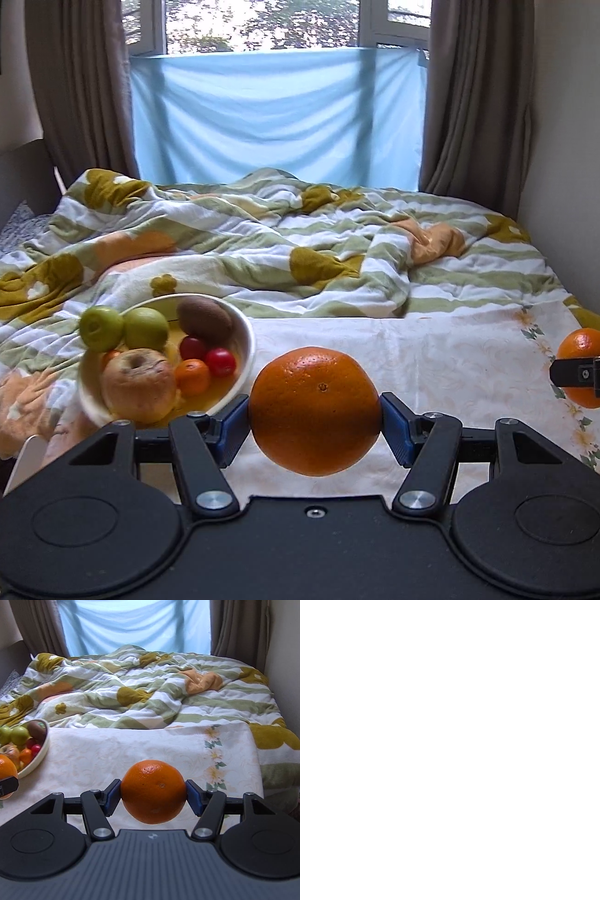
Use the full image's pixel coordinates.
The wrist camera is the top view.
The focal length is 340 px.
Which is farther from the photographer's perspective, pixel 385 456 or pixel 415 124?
pixel 415 124

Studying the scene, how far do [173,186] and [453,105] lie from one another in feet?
3.761

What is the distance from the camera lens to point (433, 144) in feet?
4.052

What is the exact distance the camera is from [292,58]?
1165 millimetres

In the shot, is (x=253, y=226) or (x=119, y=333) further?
(x=253, y=226)

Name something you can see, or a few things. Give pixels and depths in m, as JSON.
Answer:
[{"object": "kiwi", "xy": [203, 319], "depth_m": 0.346}, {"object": "small orange fruit", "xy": [192, 376], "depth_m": 0.302}, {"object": "white fruit bowl", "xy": [249, 342], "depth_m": 0.331}, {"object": "bruised apple", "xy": [138, 384], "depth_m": 0.253}]

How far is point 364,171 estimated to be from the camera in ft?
4.770

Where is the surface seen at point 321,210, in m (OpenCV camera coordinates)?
(0.068, -0.290, 1.090)

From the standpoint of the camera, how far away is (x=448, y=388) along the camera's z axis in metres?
0.318

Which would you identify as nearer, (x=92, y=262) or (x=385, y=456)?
(x=385, y=456)

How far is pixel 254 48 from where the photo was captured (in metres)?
1.154

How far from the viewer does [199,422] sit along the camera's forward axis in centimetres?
10.4

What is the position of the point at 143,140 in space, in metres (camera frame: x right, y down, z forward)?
(-0.719, -0.739, 1.342)

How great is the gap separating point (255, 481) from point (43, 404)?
0.544m

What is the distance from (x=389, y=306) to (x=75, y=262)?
0.817 m

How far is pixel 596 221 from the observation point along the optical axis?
0.726m

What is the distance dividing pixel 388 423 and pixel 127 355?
248 mm

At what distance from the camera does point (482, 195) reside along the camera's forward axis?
1.290 m
